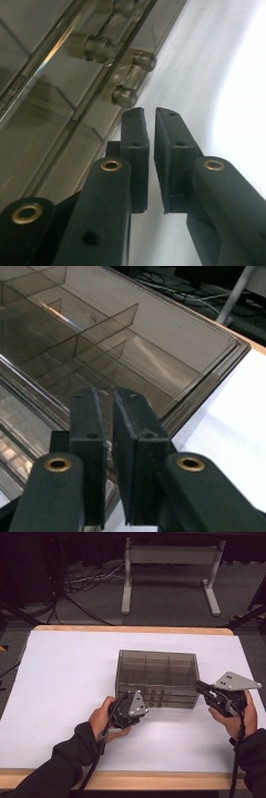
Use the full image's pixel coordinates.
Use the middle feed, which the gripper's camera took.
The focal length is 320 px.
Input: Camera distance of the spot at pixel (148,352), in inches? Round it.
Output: 9 inches
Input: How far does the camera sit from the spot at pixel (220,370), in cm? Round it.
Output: 18 centimeters
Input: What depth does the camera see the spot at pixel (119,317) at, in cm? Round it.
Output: 22 centimeters
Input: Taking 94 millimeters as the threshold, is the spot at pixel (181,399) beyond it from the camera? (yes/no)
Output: Yes
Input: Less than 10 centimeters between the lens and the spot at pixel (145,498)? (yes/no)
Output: Yes
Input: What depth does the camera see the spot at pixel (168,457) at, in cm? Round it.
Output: 7 centimeters
